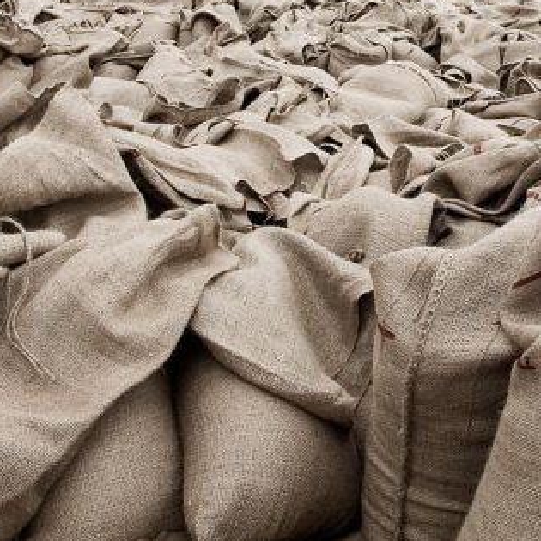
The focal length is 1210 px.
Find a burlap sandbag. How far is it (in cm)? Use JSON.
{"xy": [438, 385], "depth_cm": 145.5}
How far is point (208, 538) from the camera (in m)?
1.458
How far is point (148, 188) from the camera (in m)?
2.146
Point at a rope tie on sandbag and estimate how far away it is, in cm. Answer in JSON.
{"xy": [16, 306], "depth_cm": 167.0}
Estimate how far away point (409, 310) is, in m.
1.506
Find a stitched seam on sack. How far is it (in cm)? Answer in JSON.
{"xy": [409, 406], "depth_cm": 147.7}
